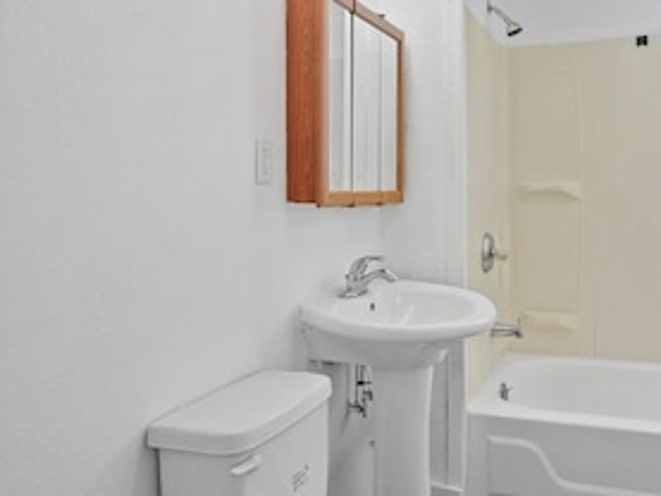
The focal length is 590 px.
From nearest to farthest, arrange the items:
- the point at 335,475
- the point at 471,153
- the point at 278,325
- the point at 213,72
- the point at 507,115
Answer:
the point at 213,72
the point at 278,325
the point at 335,475
the point at 471,153
the point at 507,115

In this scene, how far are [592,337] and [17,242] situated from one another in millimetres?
2592

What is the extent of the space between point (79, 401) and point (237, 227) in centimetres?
50

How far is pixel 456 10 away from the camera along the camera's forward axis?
2.04 meters

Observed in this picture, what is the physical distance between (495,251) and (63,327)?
1930 millimetres

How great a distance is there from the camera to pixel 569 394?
2732 millimetres

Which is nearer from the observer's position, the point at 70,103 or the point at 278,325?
the point at 70,103

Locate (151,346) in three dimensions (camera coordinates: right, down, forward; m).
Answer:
(-0.32, 0.18, 1.19)

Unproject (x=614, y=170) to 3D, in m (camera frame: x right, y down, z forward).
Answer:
(1.40, -0.38, 2.71)

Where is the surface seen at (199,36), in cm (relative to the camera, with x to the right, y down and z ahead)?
(-26, -45, 126)

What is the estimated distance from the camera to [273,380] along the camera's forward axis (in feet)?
4.56

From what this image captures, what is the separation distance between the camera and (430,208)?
7.01ft

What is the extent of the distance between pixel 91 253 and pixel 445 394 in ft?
4.99

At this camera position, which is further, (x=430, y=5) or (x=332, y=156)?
(x=430, y=5)

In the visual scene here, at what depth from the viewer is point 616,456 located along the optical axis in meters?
2.02

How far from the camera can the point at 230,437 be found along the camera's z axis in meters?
1.13

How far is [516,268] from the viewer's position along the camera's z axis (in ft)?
9.68

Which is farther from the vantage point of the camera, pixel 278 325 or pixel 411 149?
pixel 411 149

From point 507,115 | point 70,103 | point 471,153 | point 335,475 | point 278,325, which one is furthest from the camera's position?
point 507,115

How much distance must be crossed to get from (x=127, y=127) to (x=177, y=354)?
0.45 m

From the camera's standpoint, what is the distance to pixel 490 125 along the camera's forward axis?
2.61 meters

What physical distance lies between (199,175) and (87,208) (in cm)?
29

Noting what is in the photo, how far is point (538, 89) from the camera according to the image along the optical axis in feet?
9.32
